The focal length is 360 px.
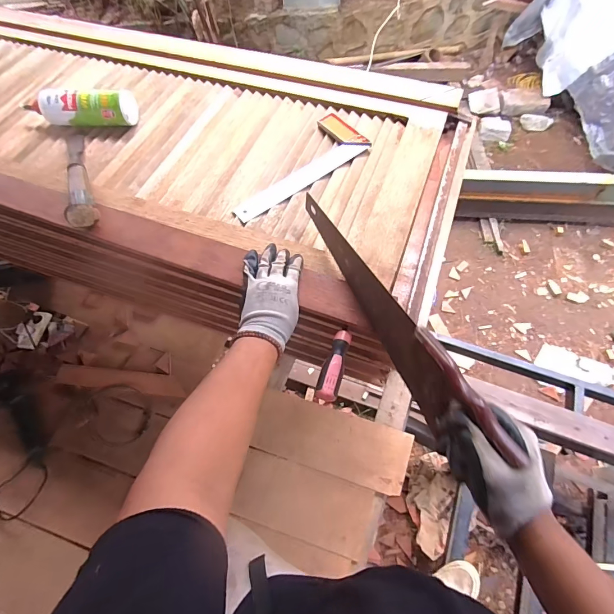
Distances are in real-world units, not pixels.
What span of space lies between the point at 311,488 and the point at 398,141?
0.943 m

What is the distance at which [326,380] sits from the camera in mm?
482

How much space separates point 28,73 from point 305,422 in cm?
117.7

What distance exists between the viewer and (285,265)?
534 millimetres

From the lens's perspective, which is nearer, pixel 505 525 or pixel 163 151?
pixel 505 525

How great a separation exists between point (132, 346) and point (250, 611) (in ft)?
3.372

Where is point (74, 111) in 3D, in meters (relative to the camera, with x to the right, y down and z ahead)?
(-0.469, -0.394, 0.727)

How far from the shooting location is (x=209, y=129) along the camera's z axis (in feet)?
2.462

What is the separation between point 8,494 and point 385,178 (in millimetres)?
1305

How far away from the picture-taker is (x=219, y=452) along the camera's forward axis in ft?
1.017

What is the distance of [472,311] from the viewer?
202.1cm

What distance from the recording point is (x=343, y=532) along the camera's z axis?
3.281 feet

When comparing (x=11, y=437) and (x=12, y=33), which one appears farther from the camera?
(x=11, y=437)

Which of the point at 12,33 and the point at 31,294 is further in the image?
the point at 31,294

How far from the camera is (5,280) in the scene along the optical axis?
4.522 feet

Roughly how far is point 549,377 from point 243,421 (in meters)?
1.254

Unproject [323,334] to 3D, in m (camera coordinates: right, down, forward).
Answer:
(0.031, 0.051, 0.674)

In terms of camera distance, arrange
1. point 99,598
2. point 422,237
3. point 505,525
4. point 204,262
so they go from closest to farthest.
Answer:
1. point 99,598
2. point 505,525
3. point 204,262
4. point 422,237

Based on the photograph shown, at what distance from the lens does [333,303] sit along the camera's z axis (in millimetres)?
529

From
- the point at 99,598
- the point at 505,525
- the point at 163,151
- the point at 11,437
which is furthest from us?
the point at 11,437

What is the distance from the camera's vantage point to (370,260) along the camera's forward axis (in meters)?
0.574

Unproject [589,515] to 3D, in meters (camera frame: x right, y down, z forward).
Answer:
(1.087, 0.803, 1.390)

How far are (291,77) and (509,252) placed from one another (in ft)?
5.919
